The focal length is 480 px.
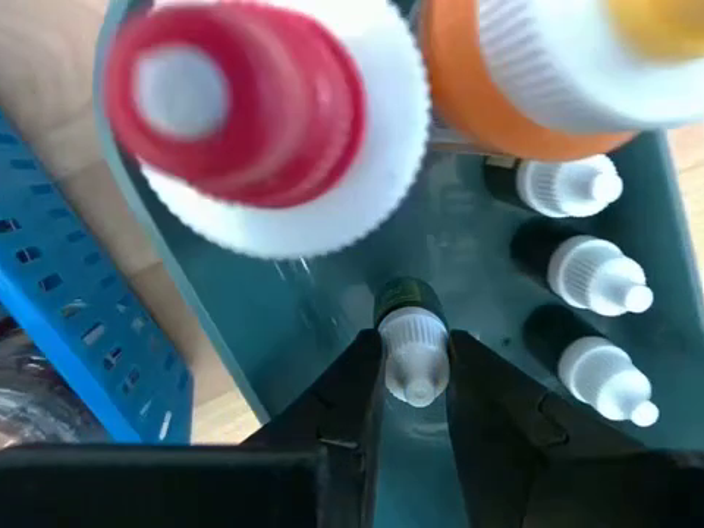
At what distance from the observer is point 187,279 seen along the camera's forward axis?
0.084 meters

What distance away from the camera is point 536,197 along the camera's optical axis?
0.109 m

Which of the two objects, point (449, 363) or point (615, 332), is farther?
point (615, 332)

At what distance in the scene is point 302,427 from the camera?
2.47 inches

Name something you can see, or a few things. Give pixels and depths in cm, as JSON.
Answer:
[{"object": "red-capped bottle", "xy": [260, 110], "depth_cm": 3.2}, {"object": "small white-capped bottle", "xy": [412, 352], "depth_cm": 9.4}, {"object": "orange bottle", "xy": [583, 74], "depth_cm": 4.3}]

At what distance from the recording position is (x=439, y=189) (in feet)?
0.462

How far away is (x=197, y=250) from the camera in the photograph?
89 mm

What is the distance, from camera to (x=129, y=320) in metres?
0.128

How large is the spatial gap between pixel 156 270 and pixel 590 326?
13.1cm

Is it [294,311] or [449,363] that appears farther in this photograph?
[294,311]

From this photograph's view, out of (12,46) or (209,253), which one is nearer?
(209,253)

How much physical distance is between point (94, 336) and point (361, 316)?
0.074m

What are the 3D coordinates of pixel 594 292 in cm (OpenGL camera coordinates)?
(5.7, -0.7, -10.9)

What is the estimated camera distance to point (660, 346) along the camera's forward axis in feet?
0.424

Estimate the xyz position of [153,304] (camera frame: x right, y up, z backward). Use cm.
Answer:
(-6.1, -1.2, -14.8)

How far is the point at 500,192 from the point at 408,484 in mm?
91

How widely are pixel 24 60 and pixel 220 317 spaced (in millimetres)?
97

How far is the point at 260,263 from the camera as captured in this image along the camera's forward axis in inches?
4.63
